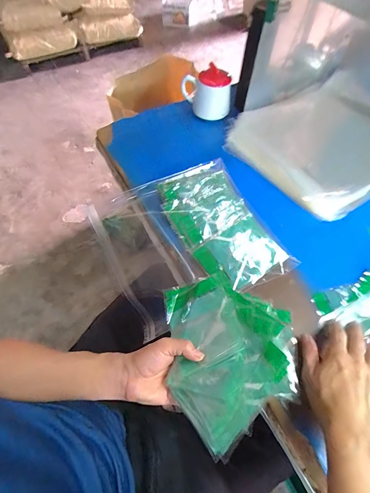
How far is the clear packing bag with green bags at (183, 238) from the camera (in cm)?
49.9
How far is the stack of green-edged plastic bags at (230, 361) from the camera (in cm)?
38.1
